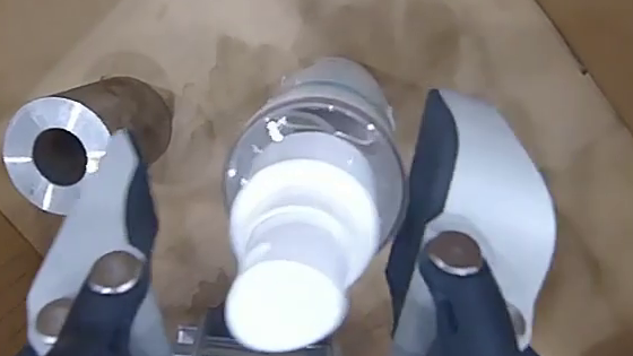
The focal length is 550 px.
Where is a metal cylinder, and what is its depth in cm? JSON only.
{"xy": [57, 139], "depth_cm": 17.5}
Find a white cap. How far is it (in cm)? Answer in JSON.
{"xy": [302, 222], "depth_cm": 9.0}
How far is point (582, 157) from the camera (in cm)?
20.0
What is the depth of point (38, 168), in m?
0.169
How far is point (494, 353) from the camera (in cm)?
7.3
